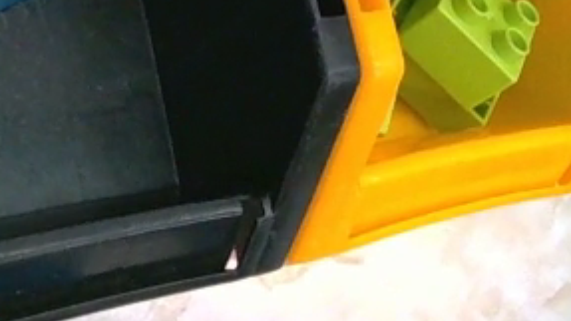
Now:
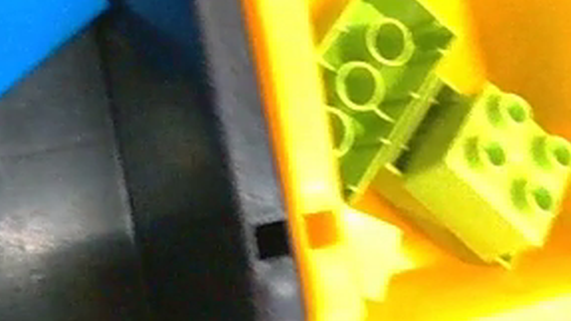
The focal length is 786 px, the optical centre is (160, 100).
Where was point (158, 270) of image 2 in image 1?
[190, 104]
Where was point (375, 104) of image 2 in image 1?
out of view
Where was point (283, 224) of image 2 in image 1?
out of view
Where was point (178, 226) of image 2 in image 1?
[222, 40]
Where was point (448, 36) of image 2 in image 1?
out of view
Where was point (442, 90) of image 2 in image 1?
out of view
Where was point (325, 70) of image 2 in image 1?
out of view
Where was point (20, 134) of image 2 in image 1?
out of view
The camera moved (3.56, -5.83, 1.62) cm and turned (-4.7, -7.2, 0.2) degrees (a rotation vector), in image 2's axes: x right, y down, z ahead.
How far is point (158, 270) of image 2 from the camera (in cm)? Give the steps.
Same point in image 1: (190, 104)
Lens distortion: small
With the camera's turn undone = (190, 104) rotated by (4.7, 7.2, -0.2) degrees = (290, 39)
Parallax in y = 39 - 270 = -231 px
Pixels from centre = 39 - 100 = -61 px
Depth = (focal length × move down - pixels from centre × move ahead) / parallax = (786 × (-5.83) - (-61) × 1.62) / (-231) = (-4582.38 - (-98.82)) / (-231) = -4483.56 / (-231) = 19.4 cm
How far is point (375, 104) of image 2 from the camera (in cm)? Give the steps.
Same point in image 1: out of view, so can't triangulate
Depth ≈ 20.8 cm
